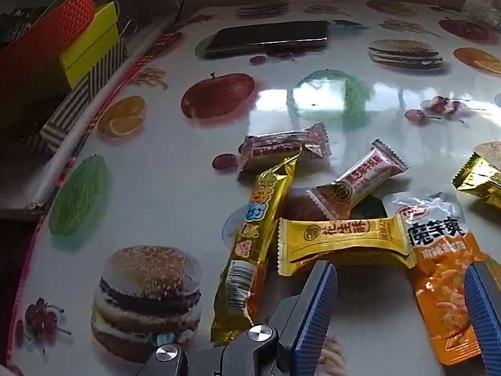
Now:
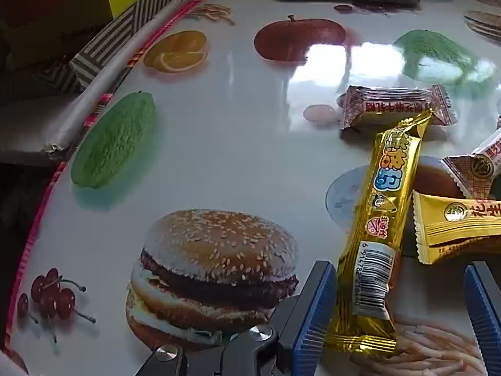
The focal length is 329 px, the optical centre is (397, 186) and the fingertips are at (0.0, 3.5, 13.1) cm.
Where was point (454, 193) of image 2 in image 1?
[317, 217]
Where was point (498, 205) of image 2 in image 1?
[348, 224]
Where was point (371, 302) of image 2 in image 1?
[236, 304]
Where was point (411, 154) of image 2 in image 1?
[279, 189]
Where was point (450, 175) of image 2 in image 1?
[315, 202]
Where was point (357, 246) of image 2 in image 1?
[230, 264]
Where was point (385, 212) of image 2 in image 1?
[249, 237]
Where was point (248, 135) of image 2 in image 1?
[171, 185]
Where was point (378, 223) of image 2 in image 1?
[244, 246]
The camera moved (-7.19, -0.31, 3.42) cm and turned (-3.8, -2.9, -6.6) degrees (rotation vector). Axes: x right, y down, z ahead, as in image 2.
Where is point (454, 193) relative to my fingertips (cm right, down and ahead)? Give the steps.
In image 1: (317, 217)
Lens distortion: small
Without the rotation = (317, 217) rotated by (3.8, 2.9, 6.6) degrees = (333, 187)
Shift in x = 333 - 454 = -121 px
Pixels from centre = 333 - 397 = -64 px
Depth = (focal length × move right - pixels from centre × move ahead) / shift = (329 × (-7.19) - (-64) × 3.42) / (-121) = (-2365.51 - (-218.88)) / (-121) = -2146.63 / (-121) = 17.7 cm
Right of the camera = (x - centre x) × depth / focal length = (454 - 397) × 17.7 / 329 = 3.1 cm
Down from the camera = (y - centre y) × depth / focal length = (193 - 186) × 17.7 / 329 = 0.4 cm
Offset = (right, down, depth) - fingertips = (3.1, 0.4, 17.7) - (0.0, 3.5, 13.1) = (3.1, -3.1, 4.6) cm
Between the fingers? no
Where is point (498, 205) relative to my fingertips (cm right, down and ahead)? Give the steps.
In image 1: (348, 224)
Lens distortion: small
Without the rotation = (348, 224) rotated by (3.8, 2.9, 6.6) degrees = (362, 197)
Shift in x = 362 - 498 = -136 px
Pixels from centre = 362 - 397 = -35 px
Depth = (focal length × move right - pixels from centre × move ahead) / shift = (329 × (-7.19) - (-35) × 3.42) / (-136) = (-2365.51 - (-119.7)) / (-136) = -2245.81 / (-136) = 16.5 cm
Right of the camera ≈ 5.3 cm
Down from the camera ≈ 1.0 cm
Offset = (right, down, depth) - fingertips = (5.3, 1.0, 16.5) - (0.0, 3.5, 13.1) = (5.3, -2.5, 3.4) cm
Between the fingers? no
